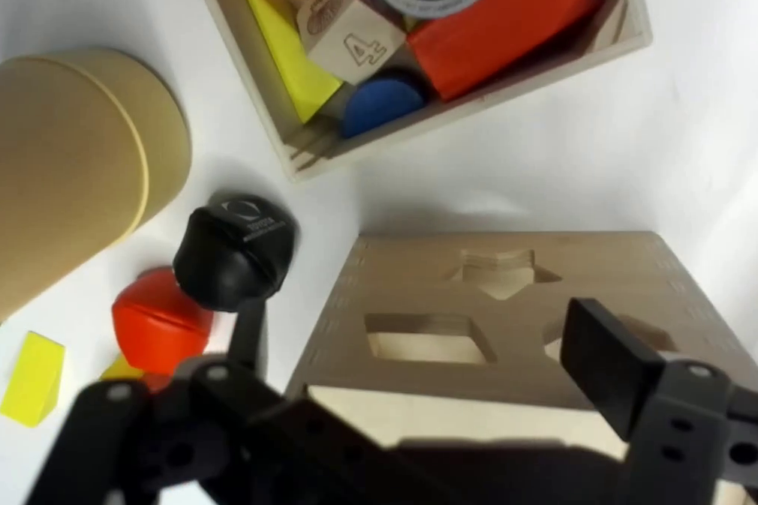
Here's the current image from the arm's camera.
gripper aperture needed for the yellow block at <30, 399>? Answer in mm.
33 mm

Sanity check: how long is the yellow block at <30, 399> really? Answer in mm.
64 mm

